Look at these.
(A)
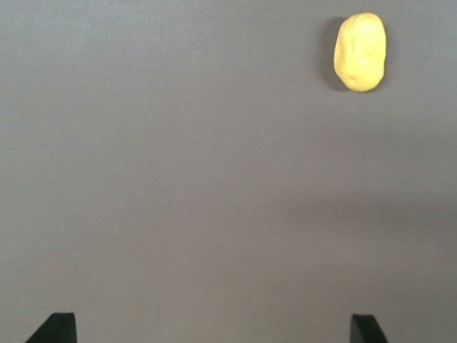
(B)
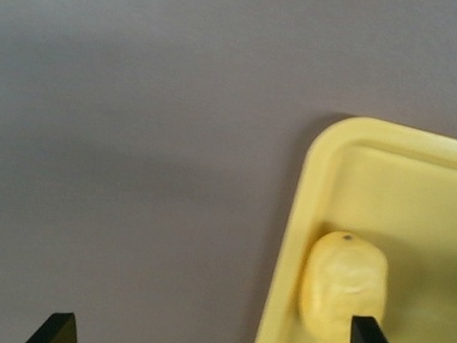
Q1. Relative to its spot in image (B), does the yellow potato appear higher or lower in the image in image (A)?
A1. Higher.

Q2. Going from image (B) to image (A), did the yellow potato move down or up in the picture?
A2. Up.

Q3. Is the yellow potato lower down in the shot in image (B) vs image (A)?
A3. Yes.

